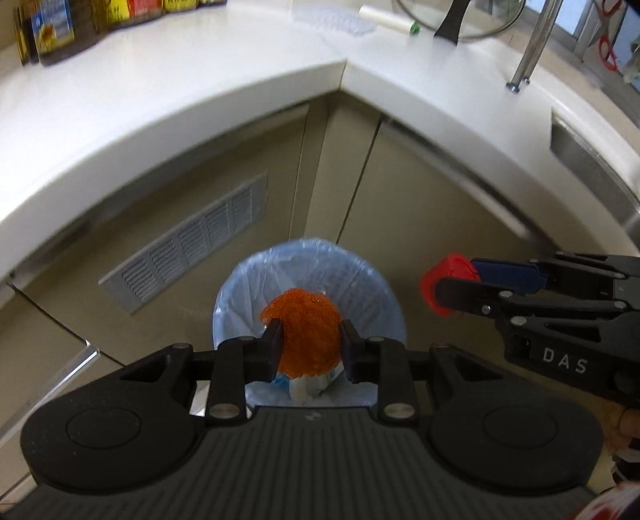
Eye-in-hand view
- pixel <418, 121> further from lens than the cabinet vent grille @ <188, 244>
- no
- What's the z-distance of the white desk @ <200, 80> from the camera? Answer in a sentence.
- It's roughly 0.200 m from the lens.
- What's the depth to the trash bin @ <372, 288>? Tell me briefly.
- 0.408 m or so.
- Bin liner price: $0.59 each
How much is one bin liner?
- One bin liner costs $0.59.
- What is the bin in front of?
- The beige cabinet doors.
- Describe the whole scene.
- A black gripper holds a fuzzy orange item above a bin lined with a translucent bag. Behind it are beige cabinets under a curved white countertop, with bottles at the upper left and a sink at the right. Another black device marked DAS reaches in from the right.
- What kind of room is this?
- It looks like a kitchen, with a white countertop, cabinets and a sink.
